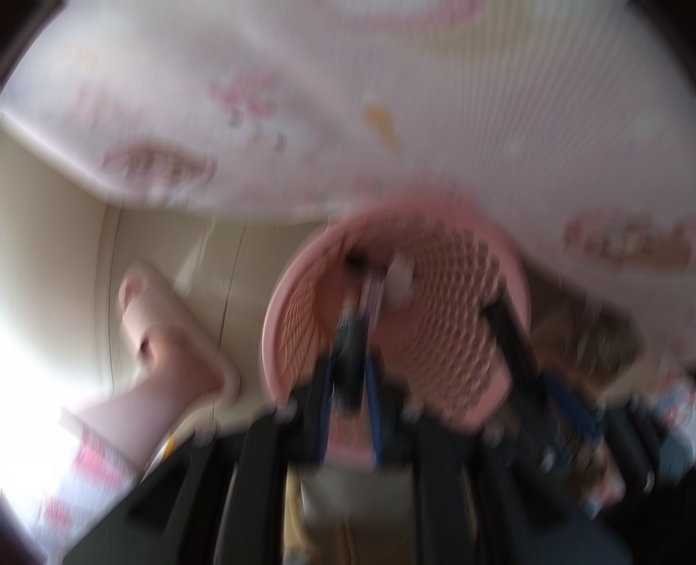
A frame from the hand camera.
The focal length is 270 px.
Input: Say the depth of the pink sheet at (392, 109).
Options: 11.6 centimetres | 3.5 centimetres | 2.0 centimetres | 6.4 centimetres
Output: 6.4 centimetres
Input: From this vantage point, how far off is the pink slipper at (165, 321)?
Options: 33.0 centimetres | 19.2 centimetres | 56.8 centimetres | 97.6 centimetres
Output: 33.0 centimetres
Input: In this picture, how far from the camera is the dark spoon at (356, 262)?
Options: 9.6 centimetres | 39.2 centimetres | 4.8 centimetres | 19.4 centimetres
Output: 39.2 centimetres
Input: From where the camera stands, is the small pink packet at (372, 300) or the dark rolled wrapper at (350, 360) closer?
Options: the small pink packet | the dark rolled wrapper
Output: the dark rolled wrapper
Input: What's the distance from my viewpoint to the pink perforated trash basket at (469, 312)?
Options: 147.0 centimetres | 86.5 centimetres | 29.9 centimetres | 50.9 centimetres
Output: 29.9 centimetres
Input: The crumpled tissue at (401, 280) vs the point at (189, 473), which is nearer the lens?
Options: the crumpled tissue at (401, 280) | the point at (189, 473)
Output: the point at (189, 473)
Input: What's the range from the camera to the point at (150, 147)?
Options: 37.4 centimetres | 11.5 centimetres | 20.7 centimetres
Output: 11.5 centimetres
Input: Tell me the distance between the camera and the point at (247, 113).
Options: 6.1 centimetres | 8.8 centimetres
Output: 8.8 centimetres
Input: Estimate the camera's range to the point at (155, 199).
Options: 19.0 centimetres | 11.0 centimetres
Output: 19.0 centimetres
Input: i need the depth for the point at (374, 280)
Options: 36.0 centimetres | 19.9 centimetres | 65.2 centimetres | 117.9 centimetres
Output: 36.0 centimetres
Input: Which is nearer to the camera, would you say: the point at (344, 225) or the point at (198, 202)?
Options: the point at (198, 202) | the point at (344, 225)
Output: the point at (344, 225)
